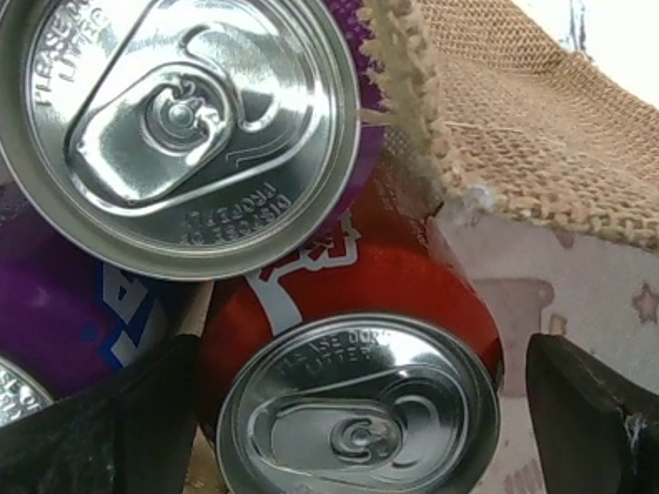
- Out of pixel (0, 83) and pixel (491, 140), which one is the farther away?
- pixel (0, 83)
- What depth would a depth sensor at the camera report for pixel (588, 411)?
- roughly 3.9 in
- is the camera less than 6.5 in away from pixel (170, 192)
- yes
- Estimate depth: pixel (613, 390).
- roughly 4.0 in
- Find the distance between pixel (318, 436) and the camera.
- roughly 4.7 in
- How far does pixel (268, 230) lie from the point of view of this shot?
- roughly 4.2 in
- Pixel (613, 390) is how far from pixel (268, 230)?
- roughly 2.4 in
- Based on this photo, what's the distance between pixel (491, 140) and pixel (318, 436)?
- roughly 2.7 in
